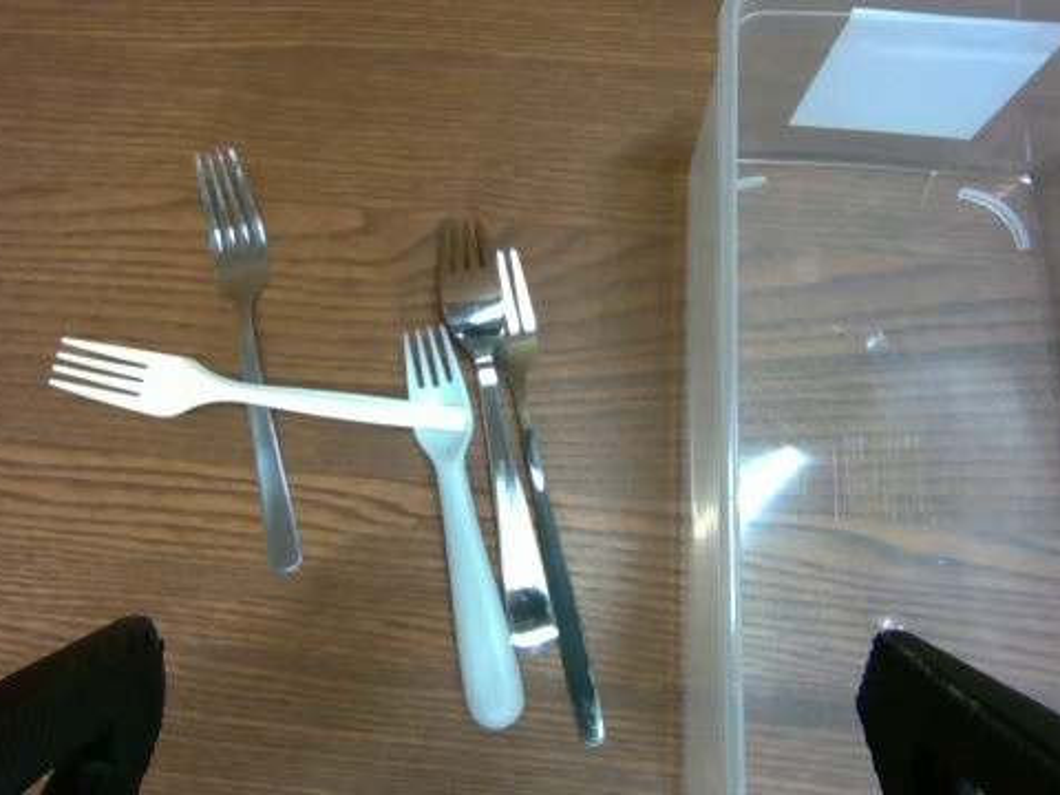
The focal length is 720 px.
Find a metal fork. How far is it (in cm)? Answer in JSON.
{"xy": [473, 301], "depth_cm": 30.8}
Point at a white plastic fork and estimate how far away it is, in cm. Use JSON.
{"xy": [149, 383], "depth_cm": 30.5}
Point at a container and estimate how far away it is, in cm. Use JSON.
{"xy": [952, 213], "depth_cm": 32.9}
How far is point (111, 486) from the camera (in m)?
0.298
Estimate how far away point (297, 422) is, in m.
0.305
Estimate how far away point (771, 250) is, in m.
0.324
